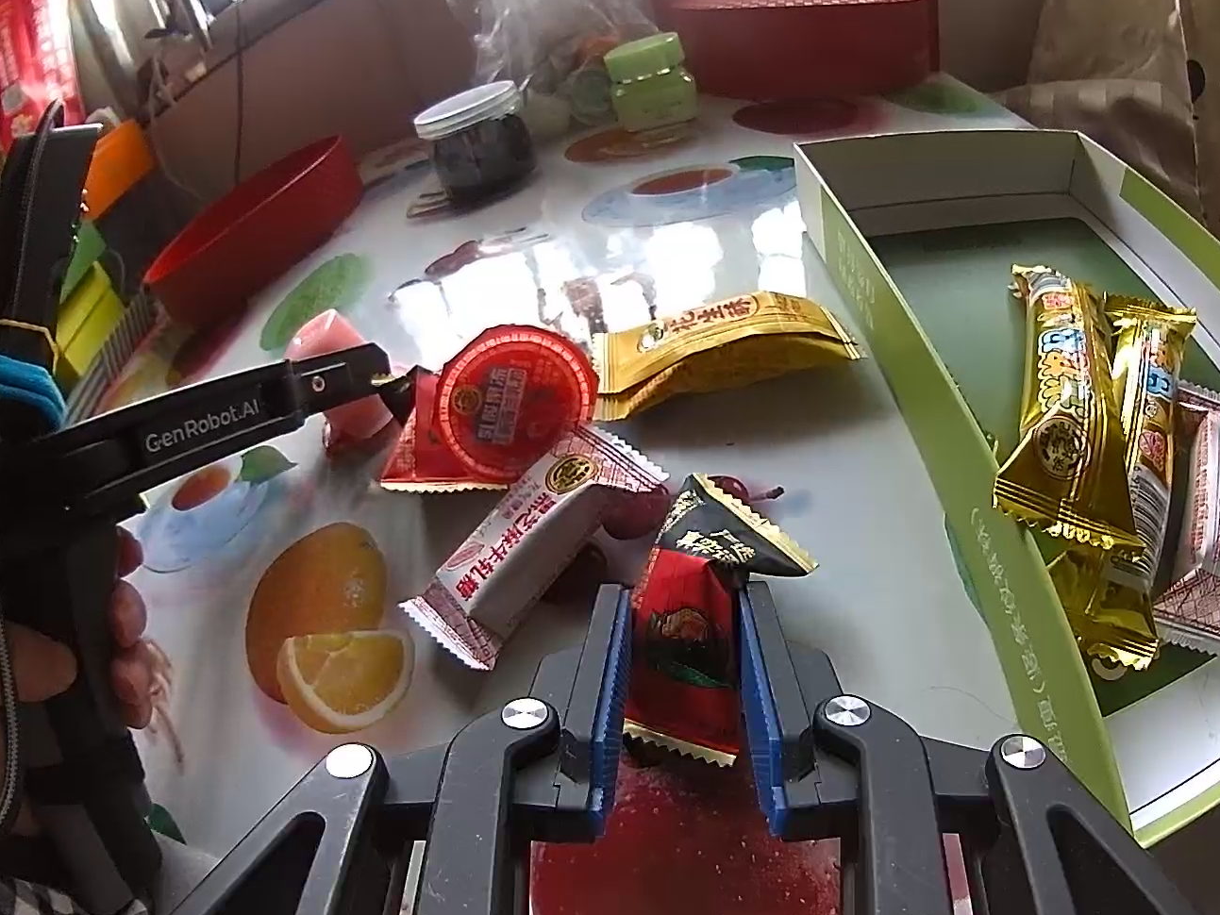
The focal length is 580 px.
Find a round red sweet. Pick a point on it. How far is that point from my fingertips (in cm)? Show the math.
Where the fingertips would meet: at (681, 609), depth ~ 12.9 cm
Round red sweet: at (518, 385), depth ~ 15.4 cm
Forward = object depth - fingertip depth = 15.4 - 12.9 = 2.5 cm
Right of the fingertips ~ -4.4 cm
Down from the fingertips ~ -5.4 cm
Total distance = sqrt(forward**2 + right**2 + down**2) = sqrt(2.5**2 + (-4.4)**2 + (-5.4)**2) = 7.4 cm
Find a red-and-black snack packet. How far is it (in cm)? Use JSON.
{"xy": [712, 542], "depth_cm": 12.1}
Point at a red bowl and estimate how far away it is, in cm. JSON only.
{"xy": [282, 210], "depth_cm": 31.9}
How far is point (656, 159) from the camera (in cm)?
30.8
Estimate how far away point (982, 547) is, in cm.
11.5
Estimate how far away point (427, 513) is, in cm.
17.0
